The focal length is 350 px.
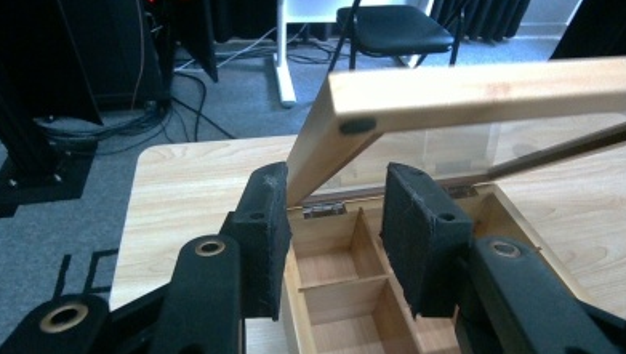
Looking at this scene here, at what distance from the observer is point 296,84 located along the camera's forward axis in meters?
1.77

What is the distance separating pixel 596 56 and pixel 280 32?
1261 millimetres

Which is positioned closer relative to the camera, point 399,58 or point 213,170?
point 213,170

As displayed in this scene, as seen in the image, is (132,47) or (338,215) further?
(132,47)

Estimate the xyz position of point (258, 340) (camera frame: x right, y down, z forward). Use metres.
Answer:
(-0.047, 0.142, 0.298)

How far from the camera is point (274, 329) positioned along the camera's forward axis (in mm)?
305

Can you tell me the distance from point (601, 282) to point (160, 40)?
1700mm

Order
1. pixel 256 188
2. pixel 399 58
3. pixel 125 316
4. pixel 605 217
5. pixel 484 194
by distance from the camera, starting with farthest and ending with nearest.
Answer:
pixel 399 58
pixel 605 217
pixel 484 194
pixel 256 188
pixel 125 316

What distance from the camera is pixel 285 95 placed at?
1628mm

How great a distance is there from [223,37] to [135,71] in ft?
2.63

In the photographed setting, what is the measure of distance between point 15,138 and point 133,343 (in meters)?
1.37

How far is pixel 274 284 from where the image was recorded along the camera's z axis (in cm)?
7.8

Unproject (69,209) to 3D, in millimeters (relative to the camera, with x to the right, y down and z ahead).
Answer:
(-802, 106, 1116)

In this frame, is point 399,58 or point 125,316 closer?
point 125,316

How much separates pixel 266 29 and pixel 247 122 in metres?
0.81

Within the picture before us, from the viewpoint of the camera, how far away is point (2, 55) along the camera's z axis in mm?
1025

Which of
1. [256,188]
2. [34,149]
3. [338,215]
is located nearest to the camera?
[256,188]

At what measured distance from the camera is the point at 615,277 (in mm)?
370

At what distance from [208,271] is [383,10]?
4.965 feet

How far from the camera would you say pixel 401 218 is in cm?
8.8

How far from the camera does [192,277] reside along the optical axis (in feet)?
0.20

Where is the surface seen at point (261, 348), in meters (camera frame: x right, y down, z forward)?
(-0.044, 0.146, 0.293)

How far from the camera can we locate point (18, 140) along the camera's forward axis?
3.531 feet
